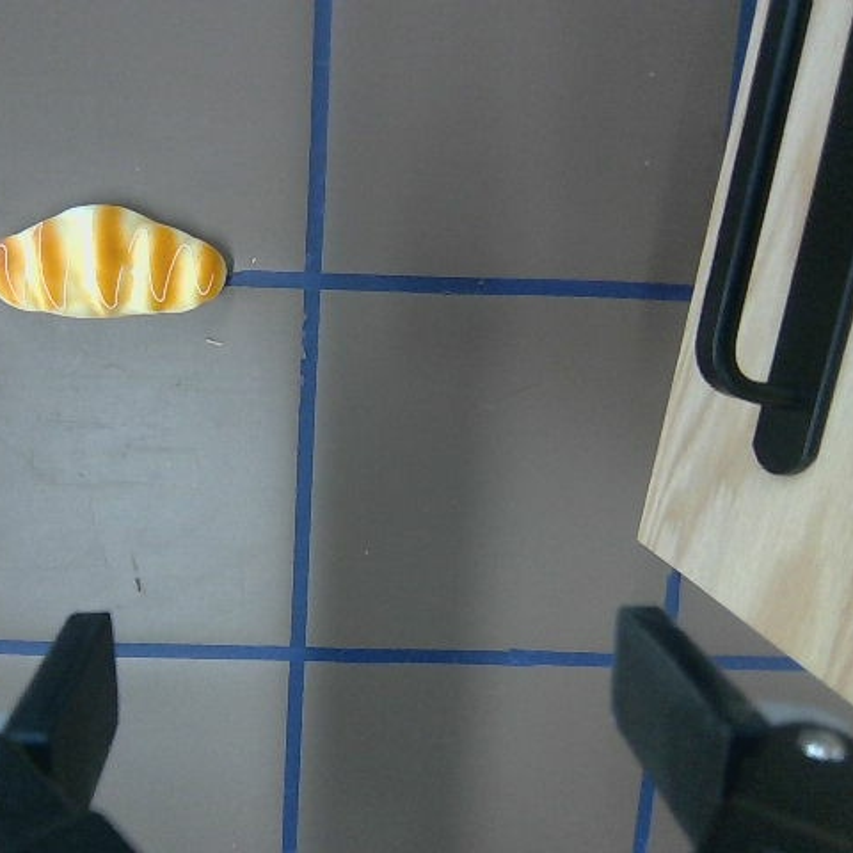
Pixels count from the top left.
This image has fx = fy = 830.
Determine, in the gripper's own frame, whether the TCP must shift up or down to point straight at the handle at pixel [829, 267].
up
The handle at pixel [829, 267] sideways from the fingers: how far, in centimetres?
right by 16.0 cm
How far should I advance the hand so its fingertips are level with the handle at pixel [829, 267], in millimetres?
136 mm
